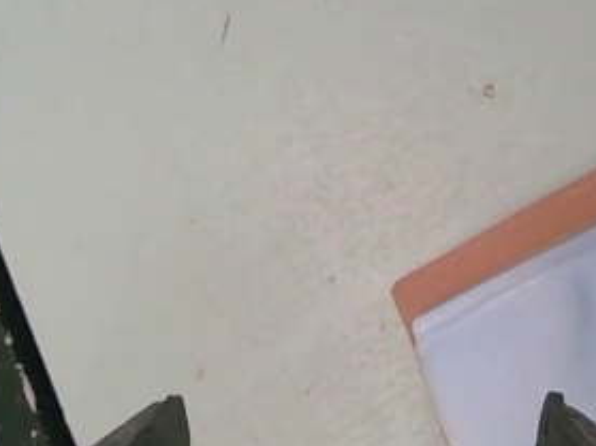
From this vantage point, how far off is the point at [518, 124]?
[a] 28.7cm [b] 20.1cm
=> [a]
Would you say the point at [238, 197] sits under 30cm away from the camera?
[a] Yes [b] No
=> [b]
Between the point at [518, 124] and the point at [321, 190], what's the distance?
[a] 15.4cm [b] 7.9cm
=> [b]
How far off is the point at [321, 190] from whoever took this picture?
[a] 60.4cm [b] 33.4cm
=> [b]
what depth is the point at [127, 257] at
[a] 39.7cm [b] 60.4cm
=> [a]
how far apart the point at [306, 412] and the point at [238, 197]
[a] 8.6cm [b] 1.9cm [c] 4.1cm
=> [a]
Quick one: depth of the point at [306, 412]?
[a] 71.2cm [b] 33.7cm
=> [b]
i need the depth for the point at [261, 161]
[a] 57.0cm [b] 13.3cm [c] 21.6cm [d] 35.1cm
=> [d]
